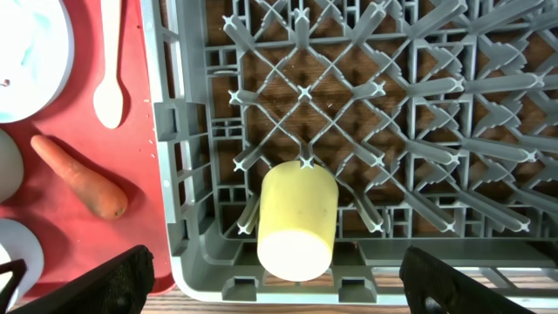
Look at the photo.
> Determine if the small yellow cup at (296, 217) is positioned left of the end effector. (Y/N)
N
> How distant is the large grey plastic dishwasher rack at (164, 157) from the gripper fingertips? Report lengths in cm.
15 centimetres
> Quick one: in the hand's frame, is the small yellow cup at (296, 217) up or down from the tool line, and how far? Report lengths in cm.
down 6 centimetres
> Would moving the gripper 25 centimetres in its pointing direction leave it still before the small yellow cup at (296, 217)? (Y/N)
N
